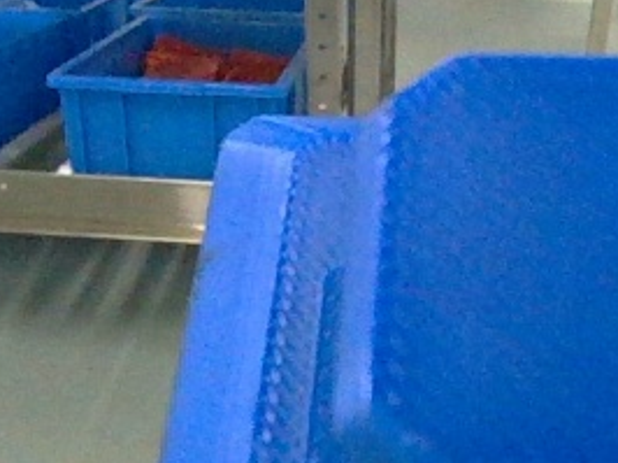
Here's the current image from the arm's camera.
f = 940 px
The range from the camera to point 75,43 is 188.5 cm.
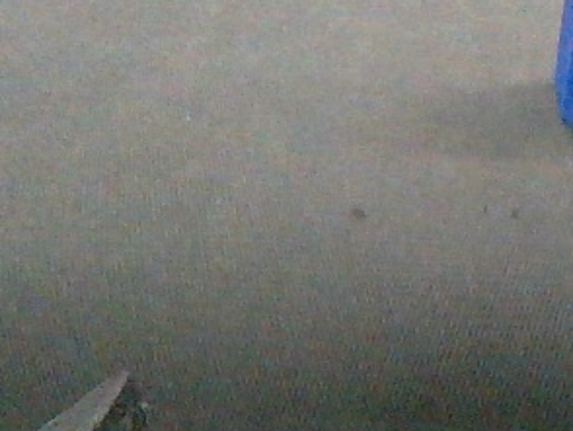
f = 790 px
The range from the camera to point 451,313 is 20.6 cm.
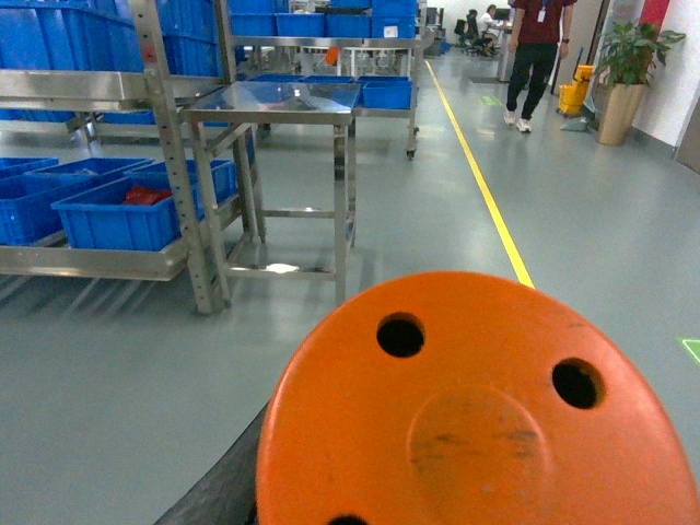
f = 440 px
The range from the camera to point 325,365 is 7.9 cm.
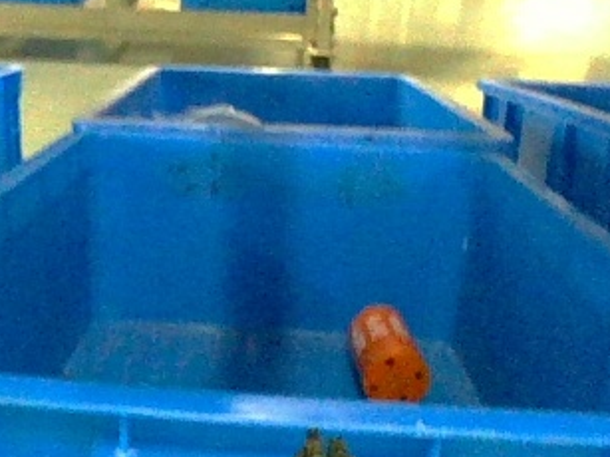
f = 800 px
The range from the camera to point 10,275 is 42.3 cm.
